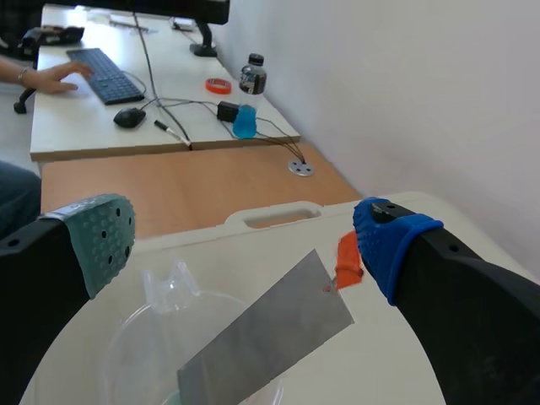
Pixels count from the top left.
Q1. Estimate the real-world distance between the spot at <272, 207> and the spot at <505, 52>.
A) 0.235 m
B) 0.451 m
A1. B)

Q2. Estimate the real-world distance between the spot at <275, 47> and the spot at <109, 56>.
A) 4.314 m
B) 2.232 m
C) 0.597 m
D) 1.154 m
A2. C)

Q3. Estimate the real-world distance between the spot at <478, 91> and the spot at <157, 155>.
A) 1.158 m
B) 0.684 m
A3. B)

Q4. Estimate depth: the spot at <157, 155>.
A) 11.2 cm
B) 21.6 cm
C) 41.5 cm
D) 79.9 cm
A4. D)

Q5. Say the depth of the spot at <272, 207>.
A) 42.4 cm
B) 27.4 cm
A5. A)

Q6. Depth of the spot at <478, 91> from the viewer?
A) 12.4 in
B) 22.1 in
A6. B)

